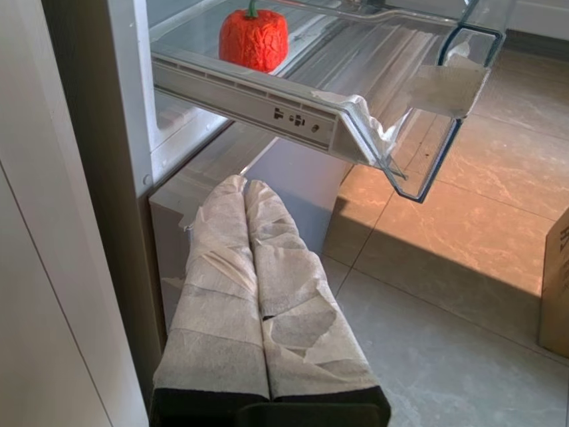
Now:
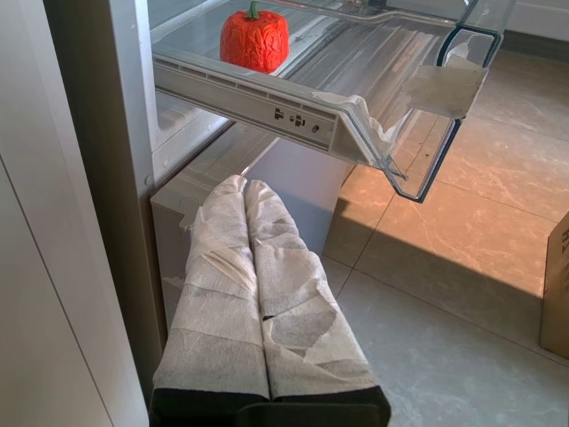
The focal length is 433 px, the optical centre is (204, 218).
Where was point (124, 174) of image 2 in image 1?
[123, 174]
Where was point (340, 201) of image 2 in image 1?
[338, 200]
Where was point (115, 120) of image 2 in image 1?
[114, 119]
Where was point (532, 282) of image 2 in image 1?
[530, 281]
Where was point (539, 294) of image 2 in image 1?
[537, 293]
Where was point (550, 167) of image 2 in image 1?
[548, 165]
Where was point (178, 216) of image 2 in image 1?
[177, 216]
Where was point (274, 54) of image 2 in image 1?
[274, 53]
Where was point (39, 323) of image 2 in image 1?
[38, 324]
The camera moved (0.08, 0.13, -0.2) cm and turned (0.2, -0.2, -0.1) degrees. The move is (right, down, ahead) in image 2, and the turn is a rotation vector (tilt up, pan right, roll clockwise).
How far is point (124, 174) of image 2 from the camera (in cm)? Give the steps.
In image 1: (123, 174)
Lens distortion: small
Corrected for the turn = (123, 174) rotated by (-0.2, 0.2, 0.1) degrees = (125, 175)
Parallax in x = 125 - 124 = 1 px, too small to triangulate
Depth by eye ≈ 38.5 cm
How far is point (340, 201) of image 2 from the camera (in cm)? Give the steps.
In image 1: (338, 200)
Lens distortion: small
Corrected for the turn = (338, 200) rotated by (-0.2, 0.2, 0.1) degrees = (340, 202)
Parallax in y = 202 - 201 = 1 px, too small to triangulate
Depth by eye ≈ 155.3 cm
